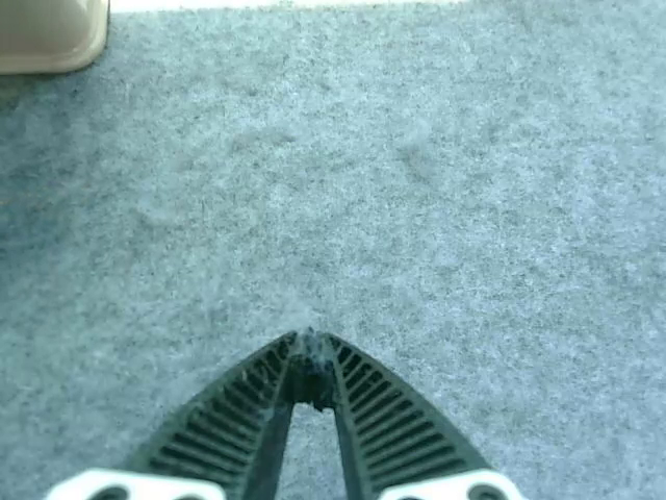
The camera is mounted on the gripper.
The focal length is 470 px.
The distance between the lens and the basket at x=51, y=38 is 18.9 cm.
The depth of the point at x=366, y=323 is 16.9 cm.
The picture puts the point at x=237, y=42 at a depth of 21.6 cm.
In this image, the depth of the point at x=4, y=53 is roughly 19.1 cm.
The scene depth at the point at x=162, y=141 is 19.1 cm.
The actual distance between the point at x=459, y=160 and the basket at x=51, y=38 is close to 17.5 cm.
